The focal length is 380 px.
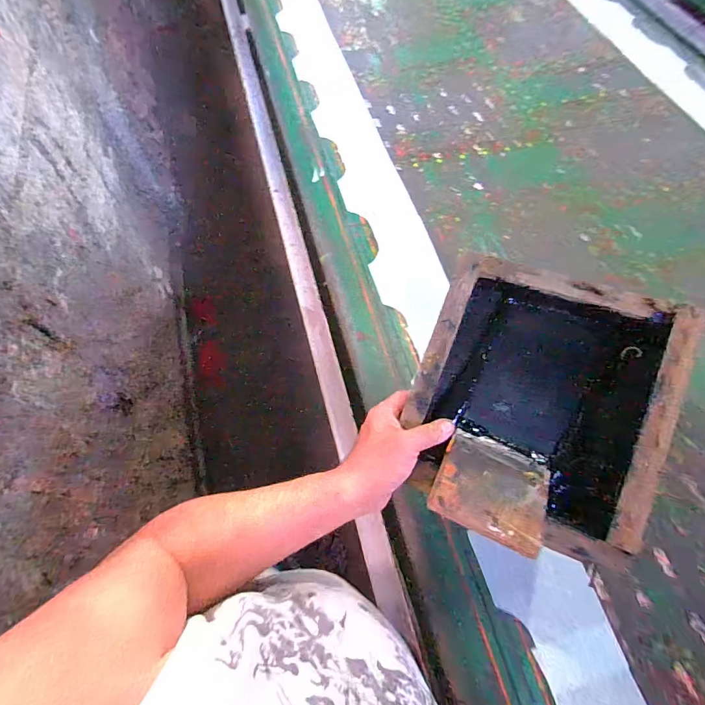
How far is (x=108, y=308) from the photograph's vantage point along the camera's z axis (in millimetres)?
855

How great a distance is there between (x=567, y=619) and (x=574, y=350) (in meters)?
0.357

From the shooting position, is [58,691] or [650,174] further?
[650,174]

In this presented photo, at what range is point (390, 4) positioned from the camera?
113.1 centimetres

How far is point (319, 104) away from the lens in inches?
36.27

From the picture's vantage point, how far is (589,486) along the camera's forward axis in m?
0.393

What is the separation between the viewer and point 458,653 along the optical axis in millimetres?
500

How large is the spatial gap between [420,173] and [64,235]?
760 mm

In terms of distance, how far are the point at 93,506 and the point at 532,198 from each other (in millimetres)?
1046

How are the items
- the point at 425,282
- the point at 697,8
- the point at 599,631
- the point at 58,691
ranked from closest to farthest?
the point at 58,691, the point at 599,631, the point at 425,282, the point at 697,8

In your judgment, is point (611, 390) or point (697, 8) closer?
point (611, 390)

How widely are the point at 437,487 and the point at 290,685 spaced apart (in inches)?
7.96

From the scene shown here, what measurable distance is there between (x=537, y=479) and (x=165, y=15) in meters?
2.187

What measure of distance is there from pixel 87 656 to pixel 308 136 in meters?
0.947

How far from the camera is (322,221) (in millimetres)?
775

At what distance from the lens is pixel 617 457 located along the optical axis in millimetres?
383

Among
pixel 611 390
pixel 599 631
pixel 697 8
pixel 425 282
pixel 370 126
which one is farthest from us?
pixel 697 8

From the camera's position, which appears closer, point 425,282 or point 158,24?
point 425,282

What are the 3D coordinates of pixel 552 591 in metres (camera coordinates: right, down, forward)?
(0.258, 0.311, 0.518)

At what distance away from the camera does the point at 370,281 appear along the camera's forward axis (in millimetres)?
719

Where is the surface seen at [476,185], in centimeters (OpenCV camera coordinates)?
(26.8, -36.6, 83.3)

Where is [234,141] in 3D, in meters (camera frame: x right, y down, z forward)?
(-0.509, -0.905, 1.564)

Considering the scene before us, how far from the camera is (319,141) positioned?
864mm
